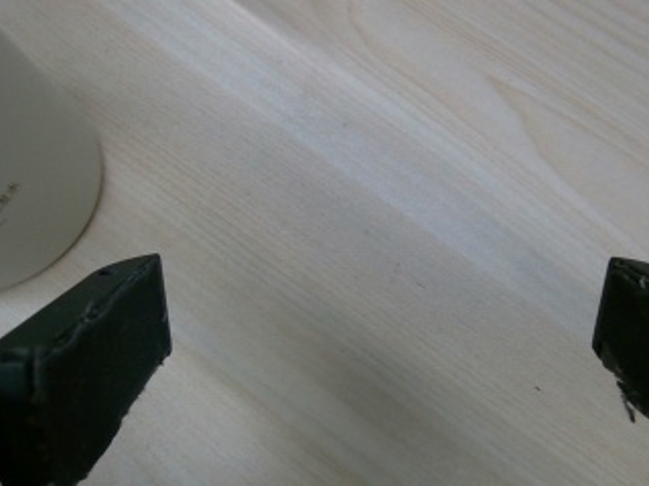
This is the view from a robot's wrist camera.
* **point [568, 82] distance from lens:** 17.6 cm
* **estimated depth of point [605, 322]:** 8.3 cm
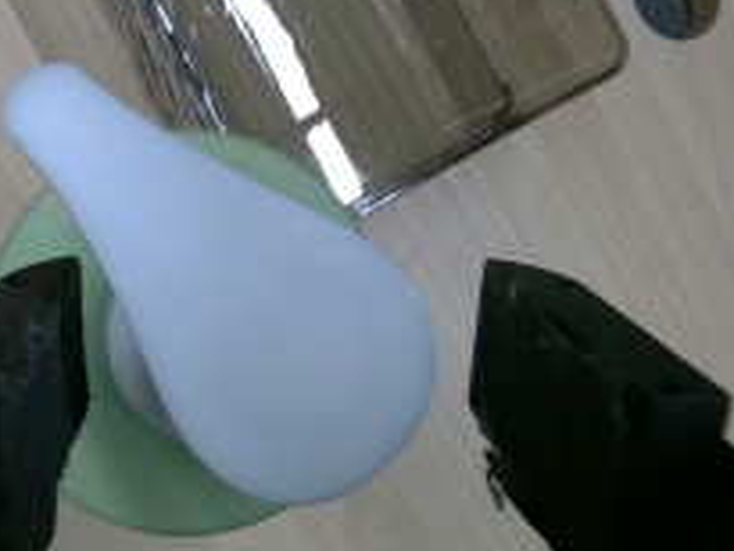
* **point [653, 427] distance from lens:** 7.5 cm
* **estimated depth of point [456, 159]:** 28.2 cm
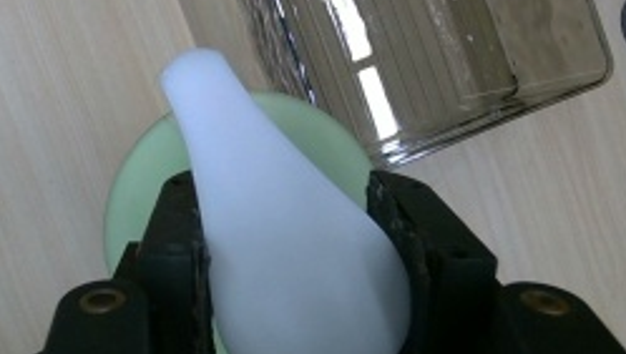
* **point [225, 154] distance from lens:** 9.3 cm
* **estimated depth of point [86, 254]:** 30.8 cm
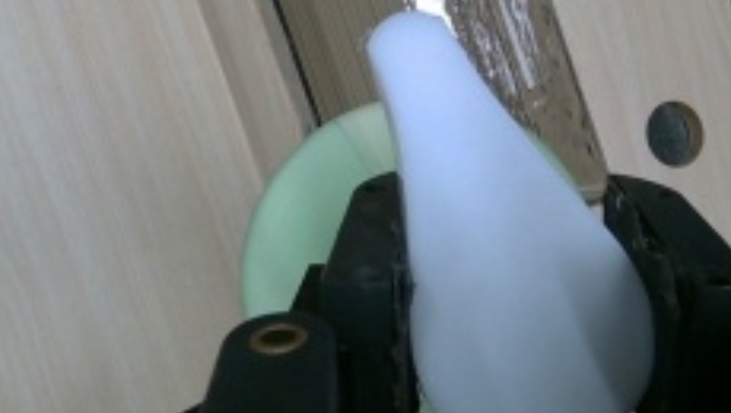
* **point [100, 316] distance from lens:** 42.4 cm
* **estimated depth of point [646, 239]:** 8.5 cm
